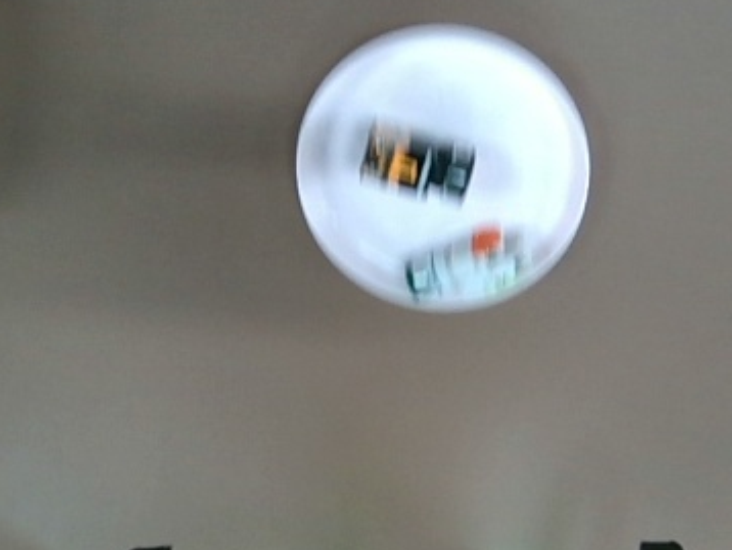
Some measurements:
From the camera, how far is the orange switch at x=416, y=160? Report lengths in centimetres. Return JSON.
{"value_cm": 47.9}
How far away from the viewer does the small white plate at x=504, y=103 sit? Report lengths in centimetres. Return JSON.
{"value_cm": 48.1}
Estimate the real-world distance between the orange switch at x=416, y=160 and the small white plate at x=504, y=103. Report lengths in centimetres. Return JSON.
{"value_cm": 6.6}
How far from the camera would you say the spot at x=203, y=162 is? Report lengths in centimetres. Return JSON.
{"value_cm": 53.3}
